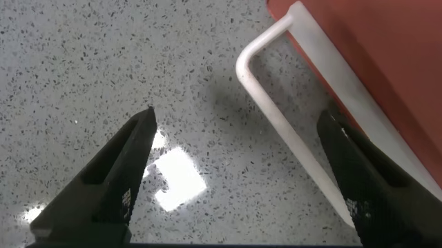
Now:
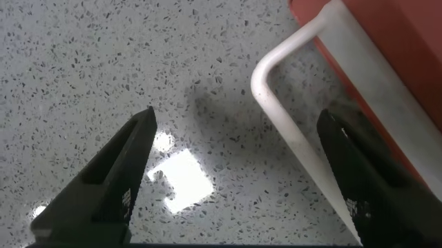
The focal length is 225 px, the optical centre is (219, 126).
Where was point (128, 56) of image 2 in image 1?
[131, 50]
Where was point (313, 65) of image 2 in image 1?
[288, 55]
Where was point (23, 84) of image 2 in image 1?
[36, 75]
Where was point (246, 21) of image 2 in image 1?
[232, 19]
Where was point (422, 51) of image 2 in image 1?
[353, 39]
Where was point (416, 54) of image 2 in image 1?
[350, 42]
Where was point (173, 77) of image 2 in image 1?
[170, 67]
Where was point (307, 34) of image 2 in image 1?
[279, 28]
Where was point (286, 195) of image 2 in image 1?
[268, 164]
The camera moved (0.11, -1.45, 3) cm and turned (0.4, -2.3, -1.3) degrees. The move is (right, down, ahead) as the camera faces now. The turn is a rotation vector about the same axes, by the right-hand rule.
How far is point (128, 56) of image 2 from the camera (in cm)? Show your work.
In image 1: (131, 50)
Lens distortion: small
With the camera's turn undone = (131, 50) rotated by (-0.4, 2.3, 1.3) degrees = (143, 51)
Parallax in x = 143 - 128 = 15 px
Pixels from centre = 143 - 219 = -76 px
Depth = (focal length * move right - pixels from centre * move ahead) / parallax = (225 * 0.11 - (-76) * 3) / 15 = (24.75 - (-228)) / 15 = 252.75 / 15 = 16.9 cm
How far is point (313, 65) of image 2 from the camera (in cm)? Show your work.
In image 1: (288, 55)
Lens distortion: small
With the camera's turn undone = (288, 55) rotated by (-0.4, 2.3, 1.3) degrees = (299, 57)
Parallax in x = 299 - 313 = -14 px
Pixels from centre = 299 - 219 = 80 px
Depth = (focal length * move right - pixels from centre * move ahead) / parallax = (225 * 0.11 - 80 * 3) / (-14) = (24.75 - 240) / (-14) = -215.25 / (-14) = 15.4 cm
